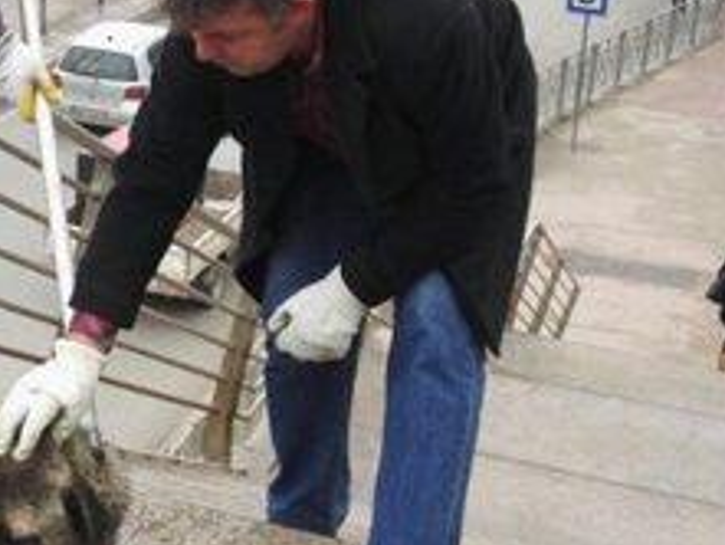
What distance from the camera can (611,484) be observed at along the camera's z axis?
6627 millimetres

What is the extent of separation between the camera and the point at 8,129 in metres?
16.9

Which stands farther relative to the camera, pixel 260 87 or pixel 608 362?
pixel 608 362

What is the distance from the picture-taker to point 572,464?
697 centimetres

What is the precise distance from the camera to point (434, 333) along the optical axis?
125 inches

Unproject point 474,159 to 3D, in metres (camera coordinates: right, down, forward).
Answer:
(0.20, -0.21, 3.08)

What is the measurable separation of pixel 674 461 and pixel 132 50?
10137 mm

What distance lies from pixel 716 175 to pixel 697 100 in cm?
328

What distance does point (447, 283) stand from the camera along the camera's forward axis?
319cm

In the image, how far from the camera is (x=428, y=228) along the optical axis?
10.2 feet

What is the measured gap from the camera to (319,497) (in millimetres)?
3777

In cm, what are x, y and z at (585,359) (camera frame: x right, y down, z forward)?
(129, 50, 995)

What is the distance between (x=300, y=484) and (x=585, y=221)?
1288cm

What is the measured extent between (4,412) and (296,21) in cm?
88

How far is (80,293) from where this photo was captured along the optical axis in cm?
326

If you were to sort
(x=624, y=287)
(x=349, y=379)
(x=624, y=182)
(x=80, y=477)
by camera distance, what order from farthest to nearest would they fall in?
(x=624, y=182)
(x=624, y=287)
(x=349, y=379)
(x=80, y=477)

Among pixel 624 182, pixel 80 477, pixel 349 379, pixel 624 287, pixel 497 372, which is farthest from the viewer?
pixel 624 182

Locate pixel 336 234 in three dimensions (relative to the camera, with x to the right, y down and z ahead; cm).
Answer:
(-6, -8, 343)

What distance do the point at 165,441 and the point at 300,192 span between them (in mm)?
7194

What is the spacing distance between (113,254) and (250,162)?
1.15 ft

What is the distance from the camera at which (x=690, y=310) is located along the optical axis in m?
14.3

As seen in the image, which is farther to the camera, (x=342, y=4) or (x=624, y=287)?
(x=624, y=287)

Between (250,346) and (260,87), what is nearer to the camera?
(260,87)
